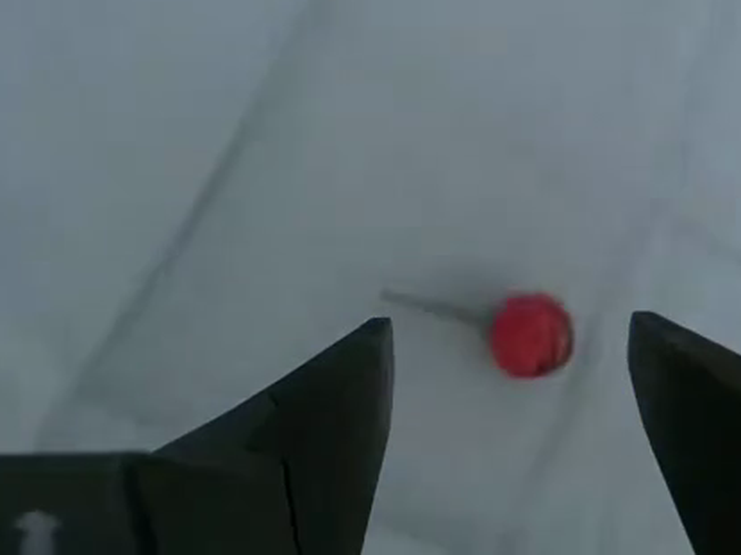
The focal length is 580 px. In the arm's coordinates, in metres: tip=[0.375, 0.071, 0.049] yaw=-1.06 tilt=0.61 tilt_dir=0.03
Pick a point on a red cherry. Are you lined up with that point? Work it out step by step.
Red cherry: pixel (529, 336)
Spot straight below the gripper: (436, 343)
Error right in the image: about 0.024 m
Error up in the image: about 0.002 m
Image right, in the arm's axes = (cos(yaw), sin(yaw)) = (cos(-1.06), sin(-1.06)) = (0.489, -0.872)
Image up, in the arm's axes = (-sin(yaw), cos(yaw)) = (0.872, 0.489)
Move = error right * image right + error up * image up = 0.024 * (0.489, -0.872) + 0.002 * (0.872, 0.489) = (0.013, -0.020) m
Target = tip + move = (0.375, 0.071) + (0.013, -0.020) = (0.388, 0.051) m
Length of the move = sqrt(0.013^2 + (-0.020)^2) = 0.024 m
Lined up (within 0.02 m)? 0.024 >= 0.02, so no
